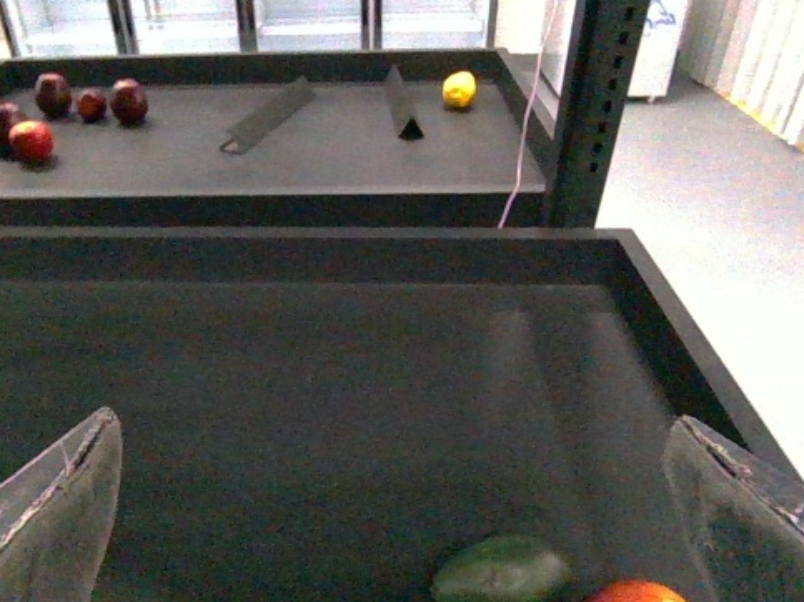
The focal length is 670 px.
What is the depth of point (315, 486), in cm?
59.0
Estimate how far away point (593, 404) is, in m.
0.670
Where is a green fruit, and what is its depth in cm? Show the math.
Location: (506, 576)
Edge pixels: (435, 576), (571, 576)
Span in pixels = 571 - 435 = 136 px
Physical span ≈ 9.6 cm
Depth = focal length * physical span / span in pixels = 670 * 9.6 / 136 = 47.3 cm
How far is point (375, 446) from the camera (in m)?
0.628
